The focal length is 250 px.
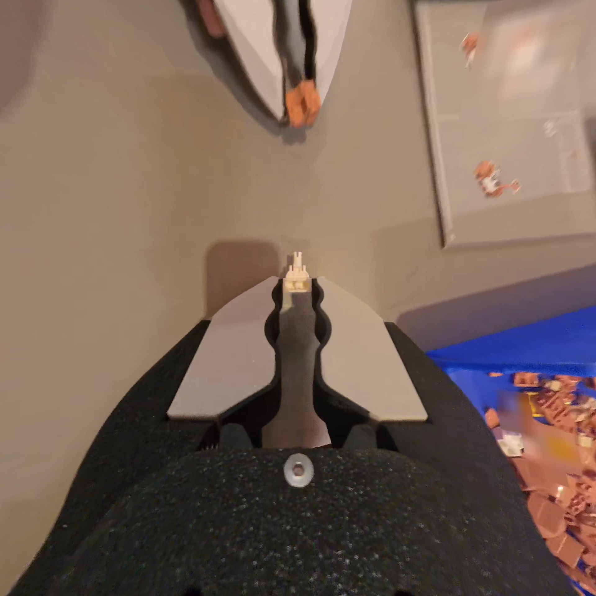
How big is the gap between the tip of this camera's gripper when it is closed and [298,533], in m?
0.113

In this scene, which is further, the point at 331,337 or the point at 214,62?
the point at 214,62

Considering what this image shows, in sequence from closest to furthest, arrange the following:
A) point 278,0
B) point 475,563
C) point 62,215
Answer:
point 475,563
point 62,215
point 278,0

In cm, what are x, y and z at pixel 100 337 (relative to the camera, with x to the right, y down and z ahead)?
(-12.4, 2.5, 15.7)

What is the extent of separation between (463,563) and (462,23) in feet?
0.998

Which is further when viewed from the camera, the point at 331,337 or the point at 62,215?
the point at 62,215

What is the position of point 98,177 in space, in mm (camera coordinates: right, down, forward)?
(-130, -79, 163)

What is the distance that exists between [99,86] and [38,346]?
0.173m

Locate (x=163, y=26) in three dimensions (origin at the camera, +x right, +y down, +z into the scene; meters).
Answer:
(-0.092, -0.187, 0.172)

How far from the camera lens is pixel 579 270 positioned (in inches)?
7.48

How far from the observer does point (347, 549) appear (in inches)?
1.59

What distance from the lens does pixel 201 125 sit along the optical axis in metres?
0.171

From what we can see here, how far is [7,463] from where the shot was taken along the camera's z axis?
14.7 cm

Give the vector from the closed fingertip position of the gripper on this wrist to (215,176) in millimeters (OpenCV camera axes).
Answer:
(-56, -73, 26)

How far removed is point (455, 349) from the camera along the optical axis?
0.160m

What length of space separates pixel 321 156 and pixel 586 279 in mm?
221

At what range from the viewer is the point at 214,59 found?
0.174 m

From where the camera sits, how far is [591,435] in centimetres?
17.6

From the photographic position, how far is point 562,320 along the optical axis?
166mm

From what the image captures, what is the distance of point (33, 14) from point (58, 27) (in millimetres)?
17

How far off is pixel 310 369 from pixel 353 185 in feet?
0.435

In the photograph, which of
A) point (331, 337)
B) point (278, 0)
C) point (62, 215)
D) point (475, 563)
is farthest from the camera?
point (278, 0)

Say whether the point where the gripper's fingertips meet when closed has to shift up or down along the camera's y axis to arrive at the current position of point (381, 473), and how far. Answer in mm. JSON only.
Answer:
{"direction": "down", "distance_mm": 44}

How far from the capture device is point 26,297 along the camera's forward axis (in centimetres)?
15.4

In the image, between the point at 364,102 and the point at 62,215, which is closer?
the point at 62,215

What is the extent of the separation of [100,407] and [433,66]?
12.88 inches

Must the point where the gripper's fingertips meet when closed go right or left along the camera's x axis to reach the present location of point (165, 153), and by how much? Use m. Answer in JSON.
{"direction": "left", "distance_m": 0.089}
